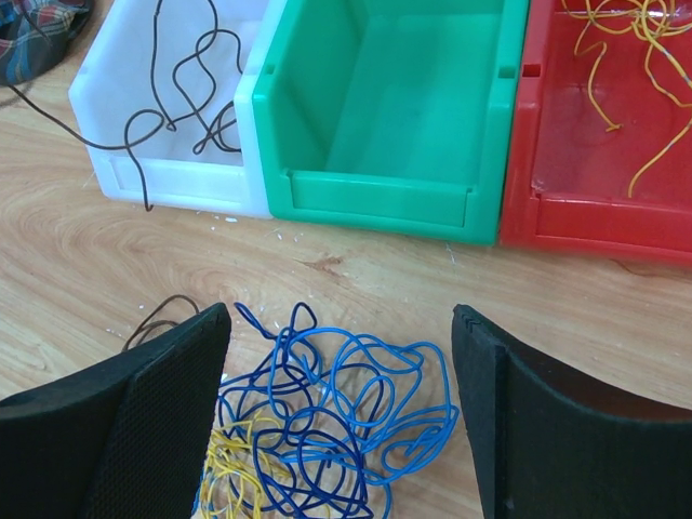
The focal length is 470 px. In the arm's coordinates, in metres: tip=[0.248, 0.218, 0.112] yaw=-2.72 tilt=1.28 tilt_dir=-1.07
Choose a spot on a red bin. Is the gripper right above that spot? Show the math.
Red bin: pixel (687, 224)
Going straight down, the gripper lands at: (398, 369)
Error right in the image ≈ 0.129 m
Error up in the image ≈ 0.046 m
Image right, in the arm's axes = (cos(yaw), sin(yaw)) = (cos(-2.72), sin(-2.72)) = (-0.912, -0.409)
Image up, in the arm's axes = (-sin(yaw), cos(yaw)) = (0.409, -0.912)
Move = error right × image right + error up × image up = 0.129 × (-0.912, -0.409) + 0.046 × (0.409, -0.912) = (-0.099, -0.095) m
Goal = tip + move = (0.248, 0.218) + (-0.099, -0.095) = (0.149, 0.123) m
Distance to move = √((-0.099)² + (-0.095)²) = 0.137 m
Lined up (within 0.02 m)? 0.137 ≥ 0.02, so no
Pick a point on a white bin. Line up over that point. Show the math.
White bin: pixel (210, 181)
Going straight down, the gripper lands at: (398, 369)
Error right in the image ≈ -0.096 m
Error up in the image ≈ 0.101 m
Image right, in the arm's axes = (cos(yaw), sin(yaw)) = (cos(-2.72), sin(-2.72)) = (-0.912, -0.409)
Image up, in the arm's axes = (-sin(yaw), cos(yaw)) = (0.409, -0.912)
Move = error right × image right + error up × image up = -0.096 × (-0.912, -0.409) + 0.101 × (0.409, -0.912) = (0.129, -0.053) m
Goal = tip + move = (0.248, 0.218) + (0.129, -0.053) = (0.377, 0.165) m
Distance to move = √(0.129² + (-0.053)²) = 0.139 m
Already lined up (within 0.02 m)? 0.139 ≥ 0.02, so no
